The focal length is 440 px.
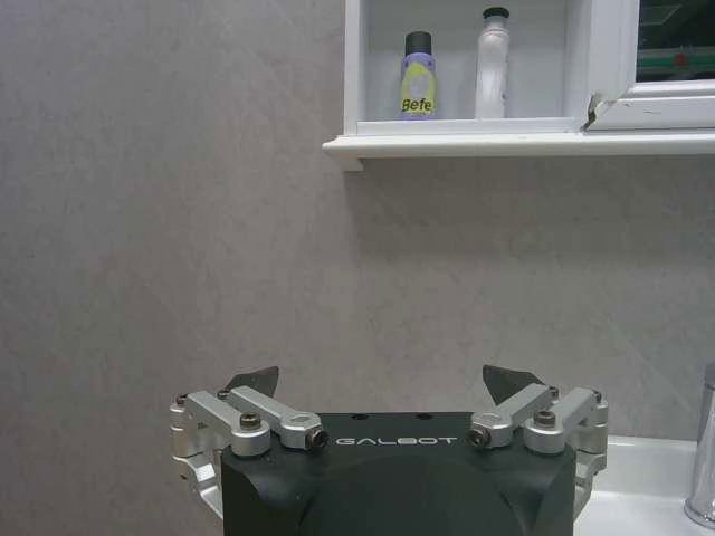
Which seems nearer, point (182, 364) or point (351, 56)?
point (351, 56)

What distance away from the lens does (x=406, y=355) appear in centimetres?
63.7

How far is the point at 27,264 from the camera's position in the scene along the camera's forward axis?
0.713 m

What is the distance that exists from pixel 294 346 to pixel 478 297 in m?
0.279

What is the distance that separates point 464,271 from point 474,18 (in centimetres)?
35.0

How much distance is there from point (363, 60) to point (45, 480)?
2.741 ft

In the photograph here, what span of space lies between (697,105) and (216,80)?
61.4 cm

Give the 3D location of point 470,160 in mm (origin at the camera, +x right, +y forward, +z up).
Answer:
(156, 607, 156)

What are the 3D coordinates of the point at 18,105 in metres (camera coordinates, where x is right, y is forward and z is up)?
(-0.545, 0.701, 0.270)

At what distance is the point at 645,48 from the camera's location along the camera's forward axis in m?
0.508

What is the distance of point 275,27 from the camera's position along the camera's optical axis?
2.096ft

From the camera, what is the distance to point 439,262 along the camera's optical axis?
622mm

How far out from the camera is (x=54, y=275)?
708mm

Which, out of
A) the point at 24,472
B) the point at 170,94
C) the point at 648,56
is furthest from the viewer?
the point at 24,472

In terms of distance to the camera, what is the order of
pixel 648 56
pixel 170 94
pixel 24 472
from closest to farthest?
pixel 648 56 < pixel 170 94 < pixel 24 472

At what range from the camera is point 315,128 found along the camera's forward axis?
63.8 cm

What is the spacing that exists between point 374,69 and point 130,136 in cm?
39.0

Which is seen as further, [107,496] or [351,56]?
[107,496]

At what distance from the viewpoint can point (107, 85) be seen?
68.0 cm

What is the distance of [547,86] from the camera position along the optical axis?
59.0 centimetres

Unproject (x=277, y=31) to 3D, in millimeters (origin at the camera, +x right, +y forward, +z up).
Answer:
(-117, 639, 353)

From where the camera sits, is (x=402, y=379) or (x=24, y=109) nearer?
(x=402, y=379)

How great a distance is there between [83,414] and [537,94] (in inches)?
33.53
